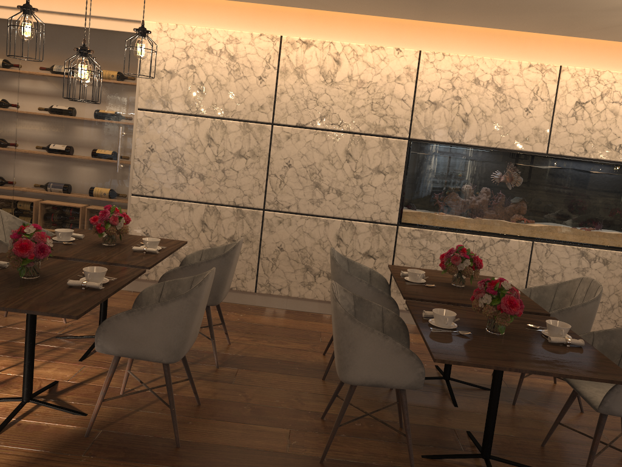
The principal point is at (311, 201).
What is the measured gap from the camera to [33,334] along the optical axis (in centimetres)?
285

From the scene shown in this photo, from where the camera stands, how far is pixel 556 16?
3778mm

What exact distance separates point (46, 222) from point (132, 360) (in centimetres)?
261

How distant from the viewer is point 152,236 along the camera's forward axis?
5041 mm

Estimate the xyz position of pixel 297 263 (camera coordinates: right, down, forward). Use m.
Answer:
(-0.12, 0.57, 5.02)

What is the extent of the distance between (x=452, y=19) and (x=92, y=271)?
3162 mm

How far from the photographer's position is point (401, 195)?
494cm

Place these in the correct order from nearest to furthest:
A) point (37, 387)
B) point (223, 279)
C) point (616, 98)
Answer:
point (37, 387) → point (223, 279) → point (616, 98)

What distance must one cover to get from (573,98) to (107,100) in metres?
4.21

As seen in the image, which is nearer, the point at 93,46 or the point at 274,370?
the point at 274,370

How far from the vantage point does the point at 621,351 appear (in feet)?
9.92

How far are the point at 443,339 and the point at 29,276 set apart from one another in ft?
7.06

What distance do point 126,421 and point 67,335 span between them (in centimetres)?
133

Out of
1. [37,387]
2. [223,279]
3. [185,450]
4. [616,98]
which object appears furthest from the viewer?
[616,98]

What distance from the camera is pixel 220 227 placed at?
5.01 meters

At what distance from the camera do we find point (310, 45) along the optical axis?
4806 mm

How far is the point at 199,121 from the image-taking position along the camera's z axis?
4.91 metres

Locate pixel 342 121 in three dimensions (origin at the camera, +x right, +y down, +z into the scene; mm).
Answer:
(289, -731, 4867)

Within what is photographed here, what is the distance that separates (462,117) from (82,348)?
11.8ft

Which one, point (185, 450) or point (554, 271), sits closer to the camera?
point (185, 450)

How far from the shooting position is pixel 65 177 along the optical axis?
505 cm

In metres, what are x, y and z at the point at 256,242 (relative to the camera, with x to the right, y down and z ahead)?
(-0.51, 0.37, 5.01)

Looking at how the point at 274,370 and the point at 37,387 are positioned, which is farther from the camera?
the point at 274,370
